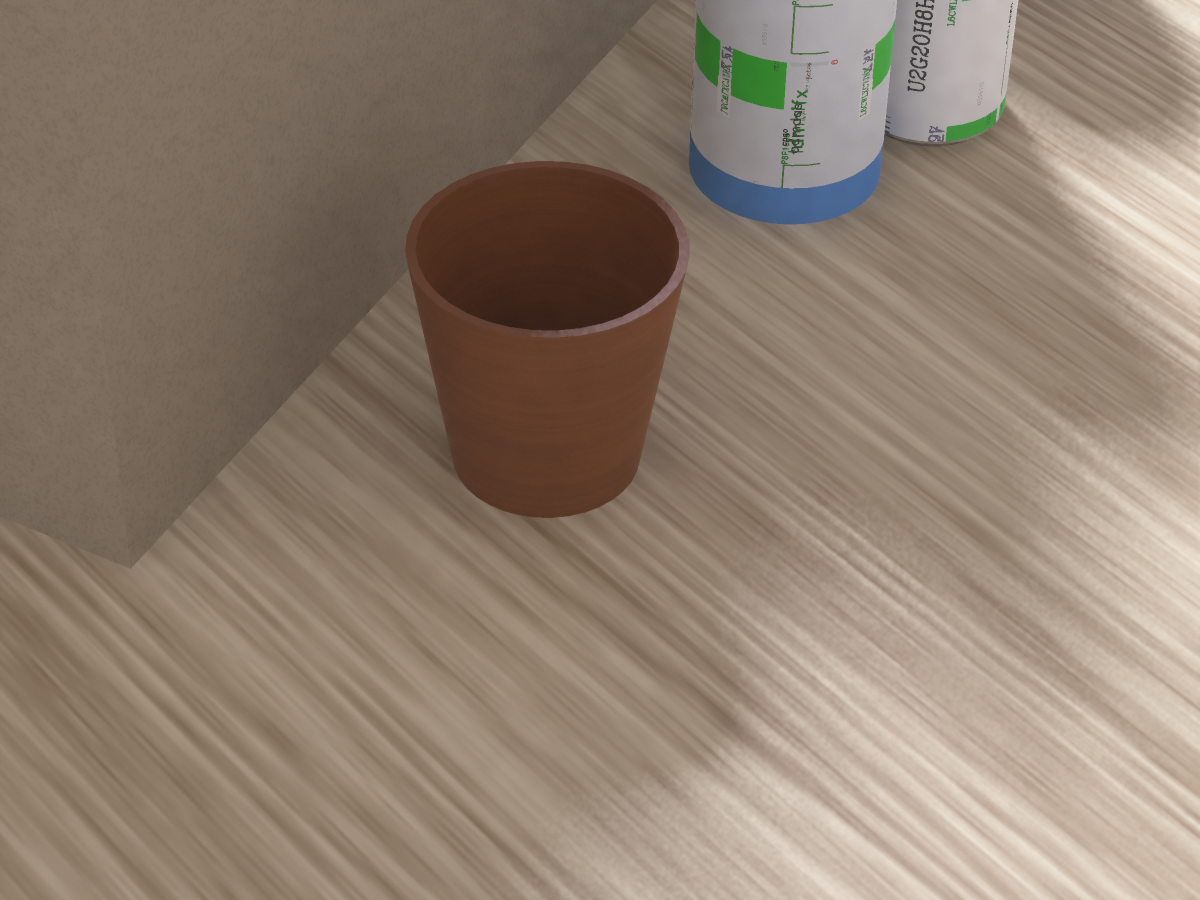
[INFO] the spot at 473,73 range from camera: 99.5 centimetres
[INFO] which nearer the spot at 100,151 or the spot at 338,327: The spot at 100,151
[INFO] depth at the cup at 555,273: 92.9 centimetres
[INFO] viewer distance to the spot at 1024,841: 82.3 centimetres
